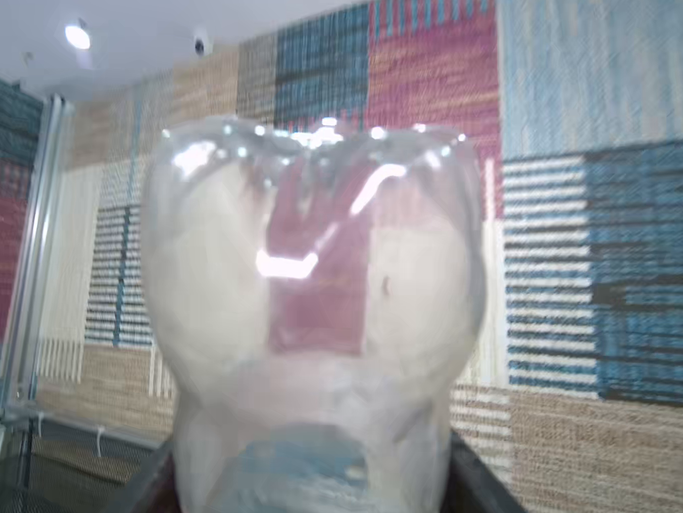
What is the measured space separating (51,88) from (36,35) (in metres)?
0.136

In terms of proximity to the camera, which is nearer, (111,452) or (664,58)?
(664,58)

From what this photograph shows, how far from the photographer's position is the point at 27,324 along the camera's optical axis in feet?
1.886

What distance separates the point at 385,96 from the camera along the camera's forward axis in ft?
1.358

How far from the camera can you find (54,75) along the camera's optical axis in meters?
0.559

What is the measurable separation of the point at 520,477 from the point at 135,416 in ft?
1.654

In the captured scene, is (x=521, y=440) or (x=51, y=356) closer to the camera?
(x=521, y=440)

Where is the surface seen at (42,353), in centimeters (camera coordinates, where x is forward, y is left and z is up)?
(57.4, 54.2, -16.4)

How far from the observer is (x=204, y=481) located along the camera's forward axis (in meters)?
0.069

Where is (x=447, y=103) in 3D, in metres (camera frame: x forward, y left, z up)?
(0.391, -0.116, 0.159)

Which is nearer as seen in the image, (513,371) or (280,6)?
(513,371)

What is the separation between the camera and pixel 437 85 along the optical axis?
39.6 centimetres

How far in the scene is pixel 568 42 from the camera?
0.361 m

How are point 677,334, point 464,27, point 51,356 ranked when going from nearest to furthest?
point 677,334, point 464,27, point 51,356

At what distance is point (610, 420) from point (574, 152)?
23.1 centimetres

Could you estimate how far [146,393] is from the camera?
1.605 feet

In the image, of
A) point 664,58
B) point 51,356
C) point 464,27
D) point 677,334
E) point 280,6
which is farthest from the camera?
point 51,356

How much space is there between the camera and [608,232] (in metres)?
0.336

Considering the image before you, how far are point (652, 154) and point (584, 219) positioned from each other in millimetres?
75

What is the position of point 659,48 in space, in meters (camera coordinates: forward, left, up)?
(0.339, -0.290, 0.179)

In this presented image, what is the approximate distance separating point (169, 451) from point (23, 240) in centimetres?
75.7

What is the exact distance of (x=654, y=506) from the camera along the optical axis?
0.309 meters

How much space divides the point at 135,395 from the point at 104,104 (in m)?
0.487
